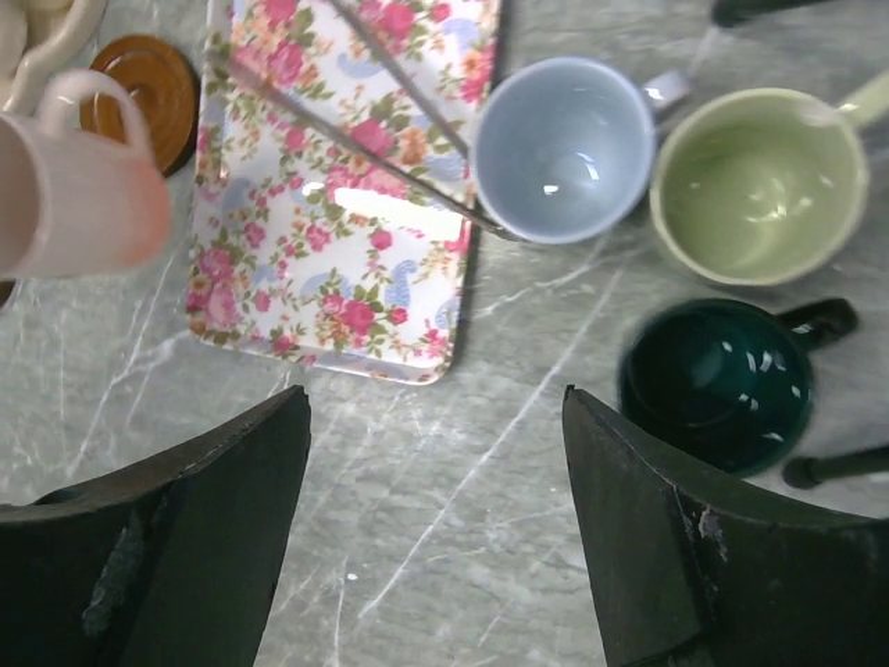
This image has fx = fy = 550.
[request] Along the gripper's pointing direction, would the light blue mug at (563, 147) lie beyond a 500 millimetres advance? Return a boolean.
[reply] false
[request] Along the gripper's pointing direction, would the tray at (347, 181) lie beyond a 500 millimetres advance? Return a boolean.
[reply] false
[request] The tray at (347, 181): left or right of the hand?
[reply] Confirmed: left.
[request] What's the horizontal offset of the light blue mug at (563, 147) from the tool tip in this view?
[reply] 6.8 centimetres to the right to line up with the light blue mug at (563, 147).
